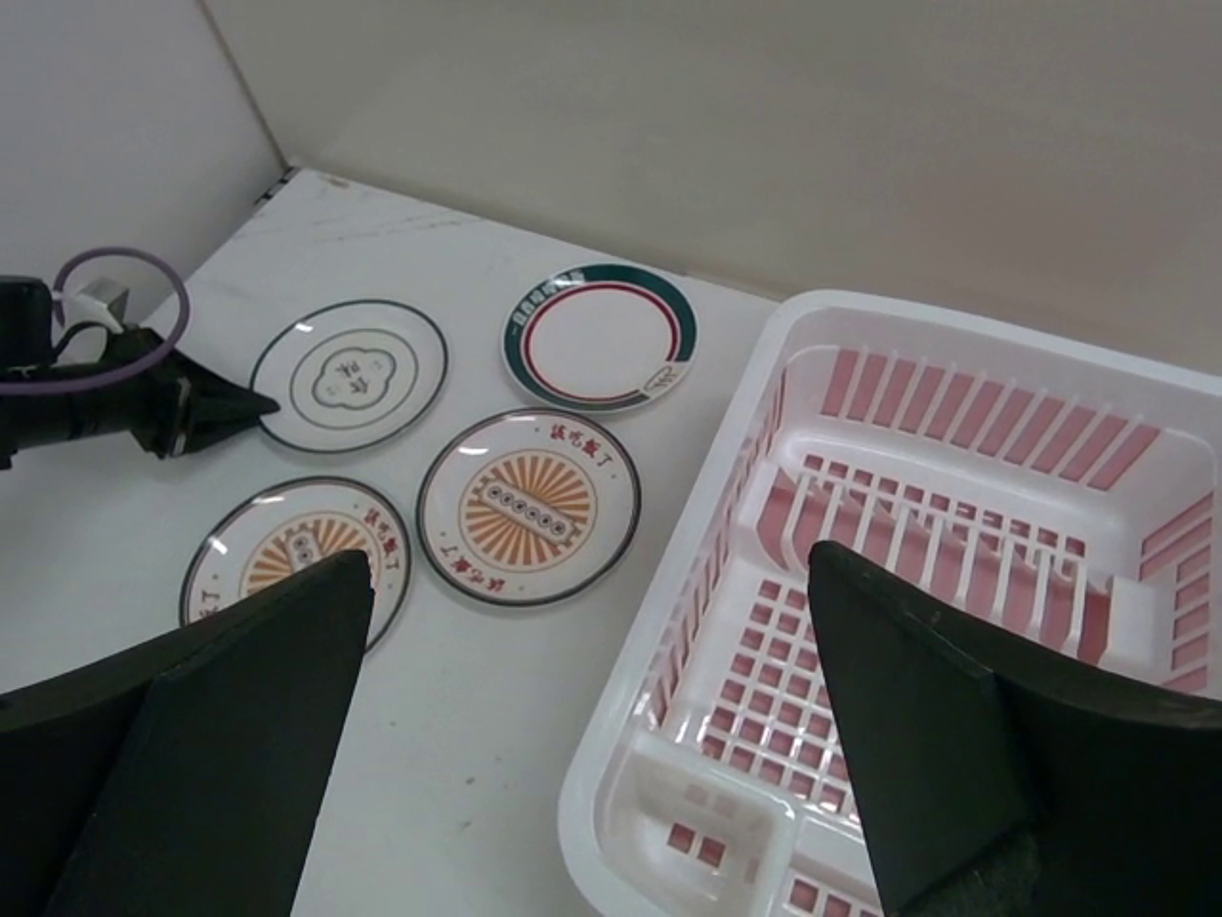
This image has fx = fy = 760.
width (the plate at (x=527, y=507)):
18 centimetres.
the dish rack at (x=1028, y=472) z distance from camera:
57 centimetres.
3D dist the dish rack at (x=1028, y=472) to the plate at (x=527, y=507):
39 centimetres.
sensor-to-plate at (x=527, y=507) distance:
60 centimetres.
